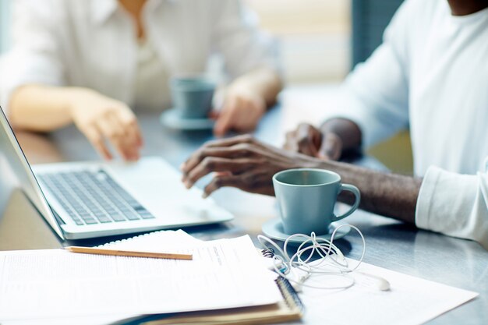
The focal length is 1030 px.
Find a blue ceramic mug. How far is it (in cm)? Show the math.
Pixel: (310, 199)
Edge pixels: (277, 199), (360, 199)
Span in the image = 360 - 277 = 83 px
Real span ≈ 11.5 cm
Depth = focal length * real span / span in the image = 1030 * 11.5 / 83 = 142.7 cm
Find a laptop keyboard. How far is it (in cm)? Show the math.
Pixel: (93, 198)
Edge pixels: (37, 176), (153, 218)
Span in the image = sqrt((153 - 37)^2 + (218 - 176)^2) = 123 px
Real span ≈ 19.5 cm
Depth = focal length * real span / span in the image = 1030 * 19.5 / 123 = 163.3 cm
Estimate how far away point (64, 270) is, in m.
1.299
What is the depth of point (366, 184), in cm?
154.5
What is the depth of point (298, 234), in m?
1.391
